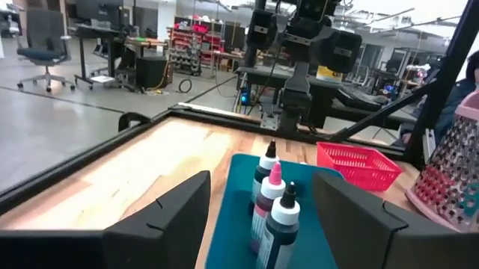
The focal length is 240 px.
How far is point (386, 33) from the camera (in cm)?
396.9
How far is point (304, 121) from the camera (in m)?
0.754
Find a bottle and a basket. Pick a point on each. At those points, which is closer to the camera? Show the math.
Bottle: pixel (281, 226), depth ~ 23.7 cm
Basket: pixel (368, 170), depth ~ 47.7 cm
Comparison: 23.7 < 47.7
Closer: bottle
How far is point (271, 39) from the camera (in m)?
0.418
